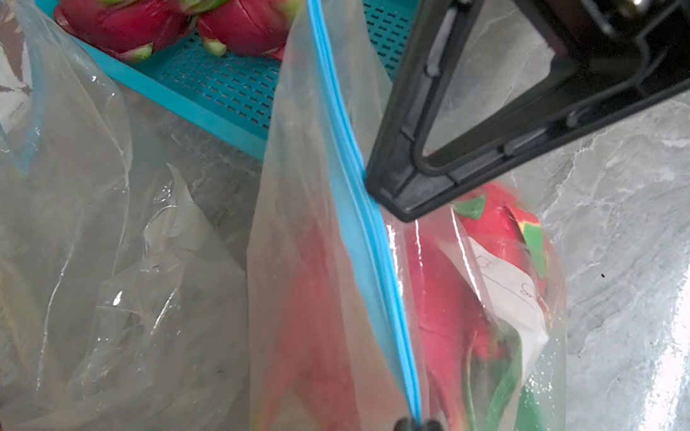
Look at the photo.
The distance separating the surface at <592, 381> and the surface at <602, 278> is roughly 7 cm.
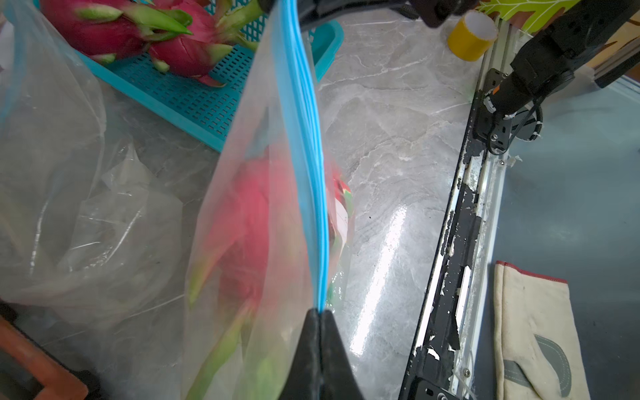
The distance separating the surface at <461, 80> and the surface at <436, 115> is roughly 13 cm.
